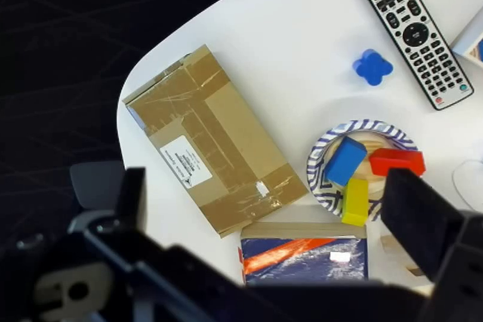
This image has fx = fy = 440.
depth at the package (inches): 24.5
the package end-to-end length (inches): 10.1
